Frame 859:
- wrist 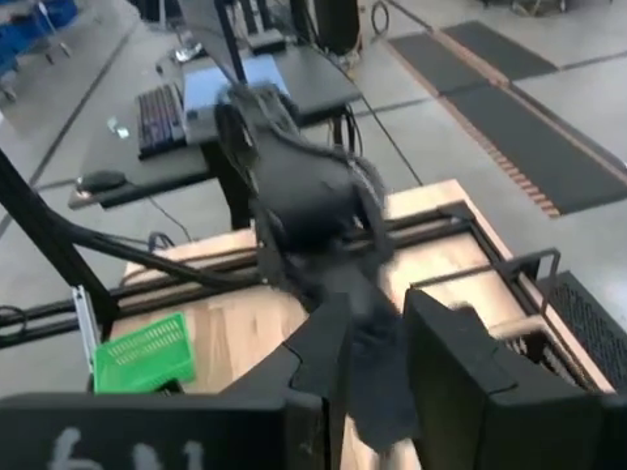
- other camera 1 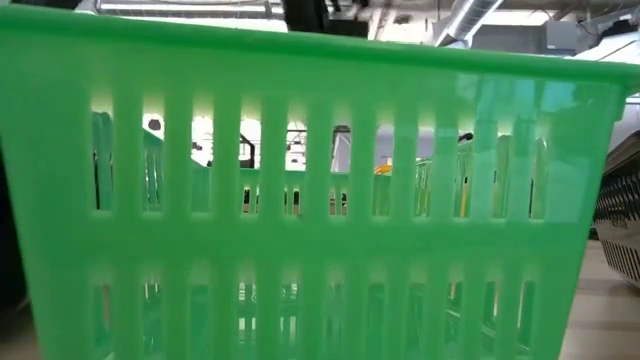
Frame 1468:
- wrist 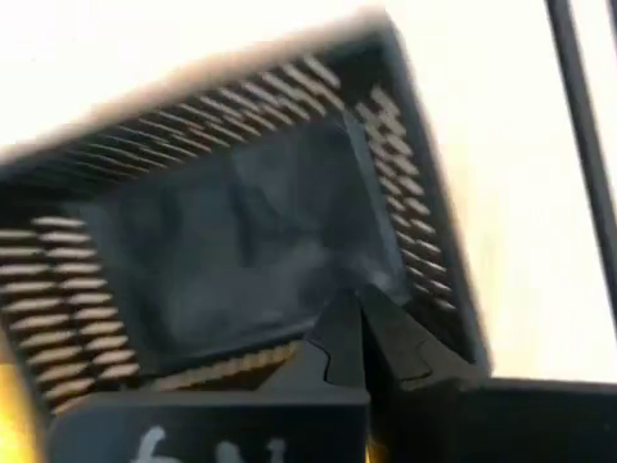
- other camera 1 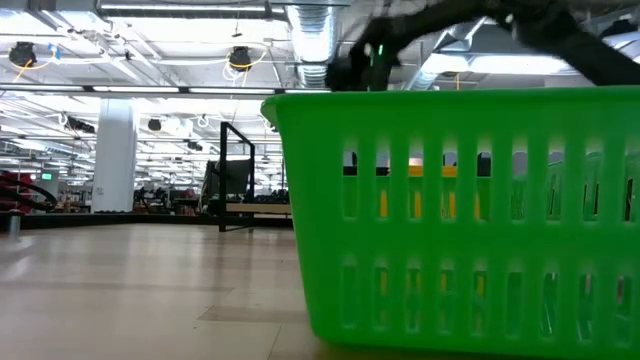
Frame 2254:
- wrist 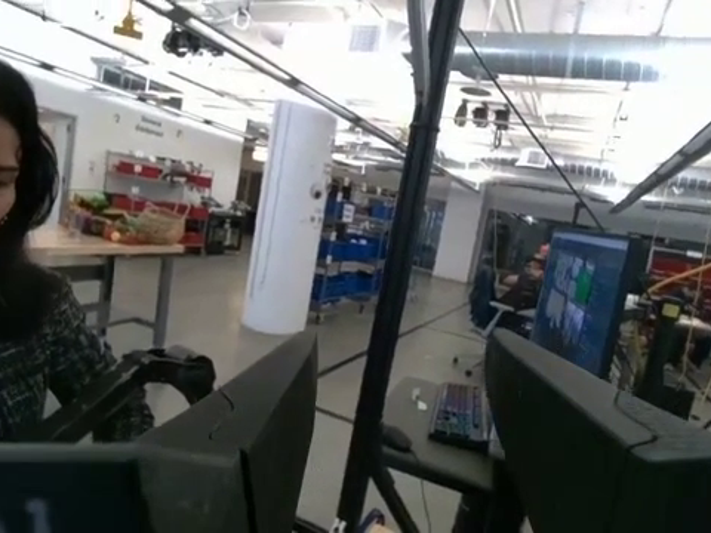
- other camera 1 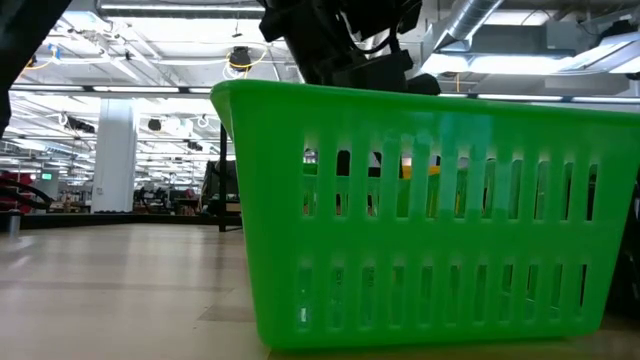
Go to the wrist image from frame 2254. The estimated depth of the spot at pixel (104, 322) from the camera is 334.5 cm.
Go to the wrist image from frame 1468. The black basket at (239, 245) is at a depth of 21.5 cm.
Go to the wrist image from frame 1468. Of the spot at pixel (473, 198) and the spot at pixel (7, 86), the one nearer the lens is the spot at pixel (473, 198).
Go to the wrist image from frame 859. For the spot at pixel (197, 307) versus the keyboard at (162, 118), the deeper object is the keyboard at (162, 118).
